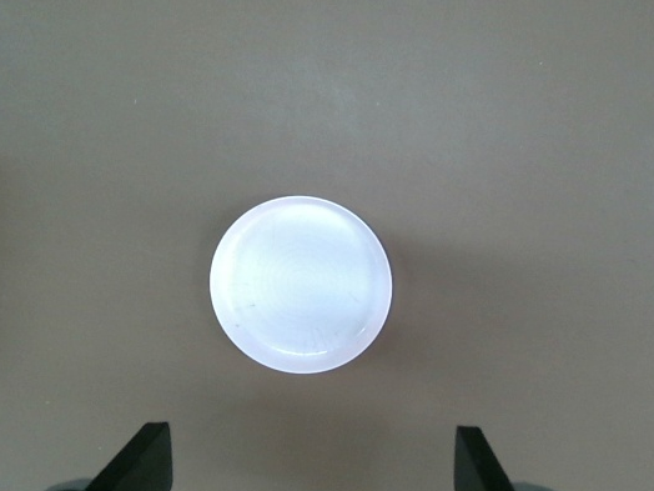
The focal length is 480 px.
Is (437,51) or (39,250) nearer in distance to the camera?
(437,51)

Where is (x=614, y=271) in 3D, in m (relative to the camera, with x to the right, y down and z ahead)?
(0.299, 0.027, 0.485)

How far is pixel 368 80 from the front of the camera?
0.47 metres

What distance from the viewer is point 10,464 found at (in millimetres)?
575

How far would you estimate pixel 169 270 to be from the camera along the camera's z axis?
52.1cm

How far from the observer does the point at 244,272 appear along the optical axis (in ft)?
1.67

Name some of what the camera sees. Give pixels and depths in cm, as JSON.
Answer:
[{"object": "pink plate", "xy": [300, 284], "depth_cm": 50.7}]

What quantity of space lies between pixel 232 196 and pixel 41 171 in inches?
7.91

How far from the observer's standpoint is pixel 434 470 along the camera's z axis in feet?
1.76

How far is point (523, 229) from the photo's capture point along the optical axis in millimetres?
485

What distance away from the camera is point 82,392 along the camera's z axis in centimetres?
55.3

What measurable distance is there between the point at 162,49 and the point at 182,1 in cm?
4.8

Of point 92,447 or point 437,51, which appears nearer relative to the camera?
point 437,51

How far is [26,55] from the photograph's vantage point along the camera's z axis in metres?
0.50

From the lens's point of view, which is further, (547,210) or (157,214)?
(157,214)

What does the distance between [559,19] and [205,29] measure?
0.34 metres

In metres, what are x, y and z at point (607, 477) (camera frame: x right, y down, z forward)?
(0.319, 0.265, 0.523)

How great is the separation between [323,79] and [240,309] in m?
0.25
